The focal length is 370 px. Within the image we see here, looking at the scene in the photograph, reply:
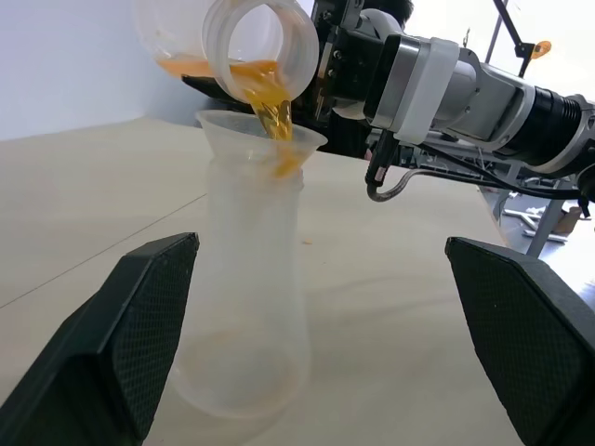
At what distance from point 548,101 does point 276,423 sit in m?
0.27

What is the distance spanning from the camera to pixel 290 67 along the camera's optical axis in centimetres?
17.2

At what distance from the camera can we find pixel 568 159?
263 mm

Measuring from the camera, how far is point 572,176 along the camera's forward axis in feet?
0.91

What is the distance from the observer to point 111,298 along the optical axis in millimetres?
64

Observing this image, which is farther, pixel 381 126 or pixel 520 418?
pixel 381 126

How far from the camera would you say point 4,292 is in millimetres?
275

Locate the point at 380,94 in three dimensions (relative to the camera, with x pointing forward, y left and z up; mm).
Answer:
(199, -45, 71)

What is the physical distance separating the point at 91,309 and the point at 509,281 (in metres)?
0.08

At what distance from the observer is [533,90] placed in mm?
242

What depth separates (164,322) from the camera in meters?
0.07

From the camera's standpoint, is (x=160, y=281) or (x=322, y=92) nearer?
(x=160, y=281)

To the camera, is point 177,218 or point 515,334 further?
point 177,218

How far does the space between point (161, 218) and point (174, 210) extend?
26mm

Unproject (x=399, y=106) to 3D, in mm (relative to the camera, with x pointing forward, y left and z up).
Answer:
(202, -56, 65)

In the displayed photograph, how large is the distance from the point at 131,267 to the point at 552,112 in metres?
0.28

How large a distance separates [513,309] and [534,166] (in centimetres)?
25.3

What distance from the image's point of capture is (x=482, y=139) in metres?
0.26

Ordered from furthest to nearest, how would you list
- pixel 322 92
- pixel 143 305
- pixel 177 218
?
pixel 177 218 > pixel 322 92 > pixel 143 305

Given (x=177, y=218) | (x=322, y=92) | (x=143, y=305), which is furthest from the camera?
(x=177, y=218)

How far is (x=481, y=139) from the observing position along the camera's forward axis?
0.26 m

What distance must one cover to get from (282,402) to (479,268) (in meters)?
0.17

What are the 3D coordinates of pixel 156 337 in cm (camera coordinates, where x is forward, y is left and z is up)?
(7.2, 2.8, -2.2)
